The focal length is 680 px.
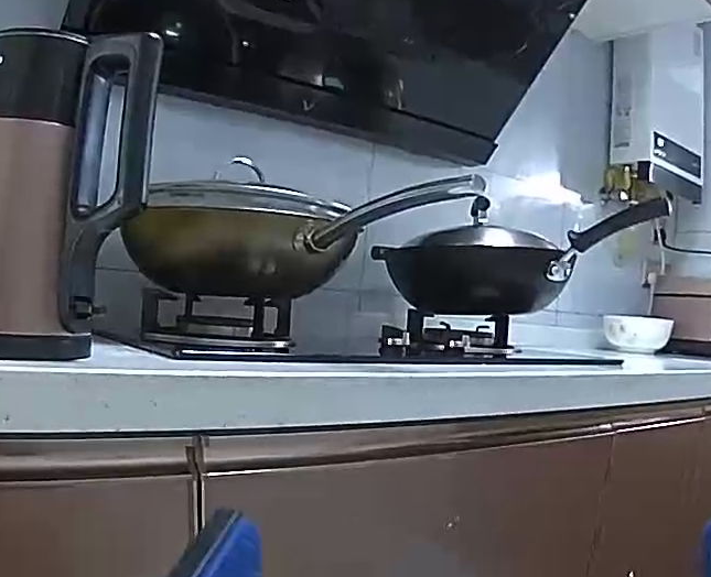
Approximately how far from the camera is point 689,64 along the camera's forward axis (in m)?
1.757

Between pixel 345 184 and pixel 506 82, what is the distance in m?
0.375

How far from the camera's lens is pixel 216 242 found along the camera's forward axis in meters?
0.752

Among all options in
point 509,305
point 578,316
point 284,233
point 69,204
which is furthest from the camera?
point 578,316

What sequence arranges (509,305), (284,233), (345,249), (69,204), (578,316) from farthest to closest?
(578,316) > (509,305) > (345,249) > (284,233) > (69,204)

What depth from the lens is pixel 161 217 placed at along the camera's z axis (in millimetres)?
744

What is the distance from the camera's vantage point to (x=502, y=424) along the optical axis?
2.310 feet

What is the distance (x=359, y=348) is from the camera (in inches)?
51.06

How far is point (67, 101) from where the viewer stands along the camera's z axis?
0.497 meters

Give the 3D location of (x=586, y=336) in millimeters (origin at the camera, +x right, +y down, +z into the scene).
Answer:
(604, 124, 1696)

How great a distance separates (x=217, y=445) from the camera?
1.698 feet

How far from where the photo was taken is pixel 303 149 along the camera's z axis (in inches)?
48.07

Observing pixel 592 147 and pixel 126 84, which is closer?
pixel 126 84

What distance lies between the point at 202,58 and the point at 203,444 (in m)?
0.702

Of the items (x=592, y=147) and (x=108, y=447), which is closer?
(x=108, y=447)

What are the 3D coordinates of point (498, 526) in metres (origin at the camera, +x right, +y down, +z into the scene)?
(0.153, 0.265, 0.704)

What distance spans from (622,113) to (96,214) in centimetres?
157.0

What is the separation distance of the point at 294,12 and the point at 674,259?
4.872 feet

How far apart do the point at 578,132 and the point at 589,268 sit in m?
0.366

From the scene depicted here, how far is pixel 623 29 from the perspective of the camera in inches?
63.63

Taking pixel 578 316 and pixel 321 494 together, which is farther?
pixel 578 316

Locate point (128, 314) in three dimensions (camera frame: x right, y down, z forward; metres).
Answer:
(-0.354, 0.036, 1.008)

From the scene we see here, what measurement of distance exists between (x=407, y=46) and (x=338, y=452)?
0.791 metres
